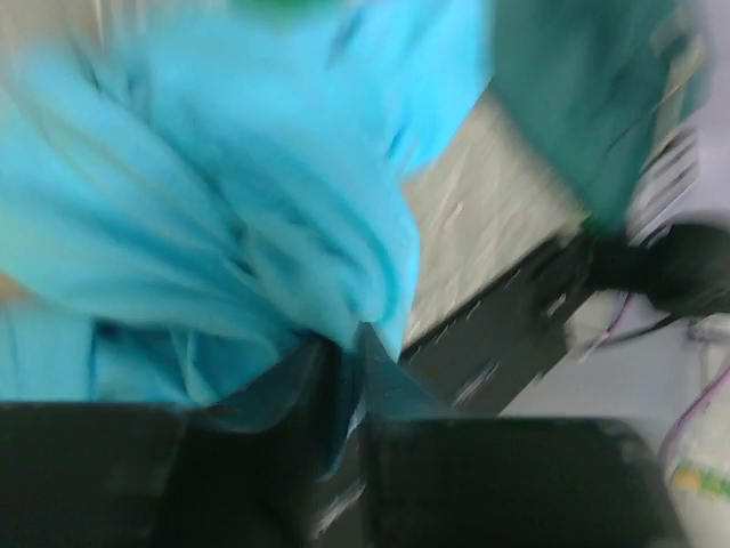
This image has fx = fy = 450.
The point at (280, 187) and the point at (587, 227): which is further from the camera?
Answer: point at (587, 227)
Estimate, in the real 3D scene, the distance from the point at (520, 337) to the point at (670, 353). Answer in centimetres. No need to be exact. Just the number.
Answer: 40
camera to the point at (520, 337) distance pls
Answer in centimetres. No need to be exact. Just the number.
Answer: 43
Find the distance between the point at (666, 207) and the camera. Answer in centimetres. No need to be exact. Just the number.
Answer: 59
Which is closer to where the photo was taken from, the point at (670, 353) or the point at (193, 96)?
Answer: point at (193, 96)
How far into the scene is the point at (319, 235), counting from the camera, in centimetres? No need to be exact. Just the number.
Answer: 17
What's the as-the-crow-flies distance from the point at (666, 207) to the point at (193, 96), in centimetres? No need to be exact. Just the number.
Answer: 62
